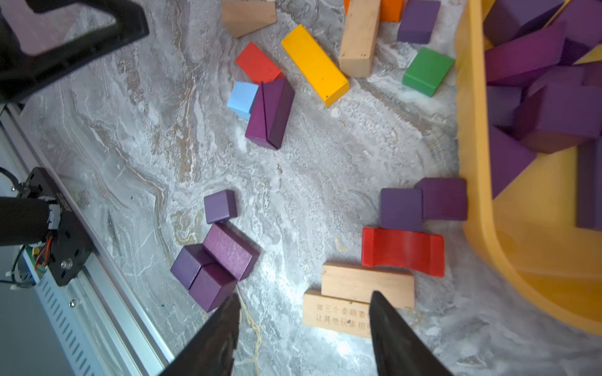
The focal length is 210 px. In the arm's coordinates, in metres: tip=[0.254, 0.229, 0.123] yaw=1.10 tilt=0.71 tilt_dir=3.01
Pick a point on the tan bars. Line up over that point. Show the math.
Tan bars: pixel (368, 283)
Where the gripper would land: (332, 268)
Gap right in the picture ≈ 0.030 m
Gap up in the picture ≈ -0.010 m
Picture right, in the arm's axes = (cos(yaw), sin(yaw)) = (cos(1.10), sin(1.10)) = (0.454, 0.891)
Picture up, in the arm's axes = (-sin(yaw), cos(yaw)) = (-0.891, 0.454)
Move = gap right × picture right + gap up × picture up = 0.030 × (0.454, 0.891) + (-0.010) × (-0.891, 0.454) = (0.023, 0.022) m
New position = tip + move = (0.254, 0.229) + (0.023, 0.022) = (0.277, 0.251) m
Length of the move = √(0.023² + 0.022²) = 0.032 m
Lined up before the move (within 0.02 m)? 0.032 ≥ 0.02, so no
